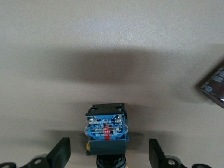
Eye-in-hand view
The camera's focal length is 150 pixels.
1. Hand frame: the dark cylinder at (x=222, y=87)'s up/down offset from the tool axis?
Viewed through the wrist-mounted camera, the dark cylinder at (x=222, y=87) is displaced vertically from the gripper's boresight by 67 millimeters up.
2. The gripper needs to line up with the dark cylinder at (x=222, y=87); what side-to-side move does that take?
The left/right displacement of the dark cylinder at (x=222, y=87) relative to the tool tip is 92 millimeters to the right.
